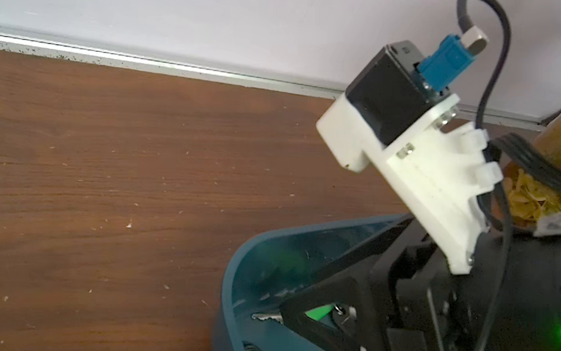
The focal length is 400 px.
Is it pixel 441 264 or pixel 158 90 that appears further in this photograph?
pixel 158 90

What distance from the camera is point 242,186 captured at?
35.7 cm

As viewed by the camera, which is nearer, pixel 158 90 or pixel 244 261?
pixel 244 261

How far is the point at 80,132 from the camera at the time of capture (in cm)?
31.8

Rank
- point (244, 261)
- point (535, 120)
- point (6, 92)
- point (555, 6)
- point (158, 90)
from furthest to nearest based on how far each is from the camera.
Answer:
point (535, 120)
point (555, 6)
point (158, 90)
point (6, 92)
point (244, 261)

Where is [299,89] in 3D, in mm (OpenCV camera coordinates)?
(19, -91, 499)

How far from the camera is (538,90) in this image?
66.5 centimetres

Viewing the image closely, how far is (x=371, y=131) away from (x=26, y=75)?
30.2 cm

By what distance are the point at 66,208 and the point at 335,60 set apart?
1.175ft

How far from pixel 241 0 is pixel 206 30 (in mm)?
45

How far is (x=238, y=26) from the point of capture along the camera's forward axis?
441mm

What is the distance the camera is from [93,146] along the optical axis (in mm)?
315

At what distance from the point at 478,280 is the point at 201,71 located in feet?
1.144

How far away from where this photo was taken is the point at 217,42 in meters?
0.447

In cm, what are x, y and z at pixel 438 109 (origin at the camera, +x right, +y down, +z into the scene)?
(6.4, -2.4, 17.9)

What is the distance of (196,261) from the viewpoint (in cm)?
28.8

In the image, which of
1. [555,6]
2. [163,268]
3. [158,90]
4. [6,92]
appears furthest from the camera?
[555,6]

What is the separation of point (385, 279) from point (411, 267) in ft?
0.060

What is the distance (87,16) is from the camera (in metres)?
0.381

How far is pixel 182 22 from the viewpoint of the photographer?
1.366ft

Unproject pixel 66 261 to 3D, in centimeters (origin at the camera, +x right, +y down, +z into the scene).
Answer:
(-14.4, 5.4, 24.6)

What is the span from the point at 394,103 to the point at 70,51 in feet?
1.079
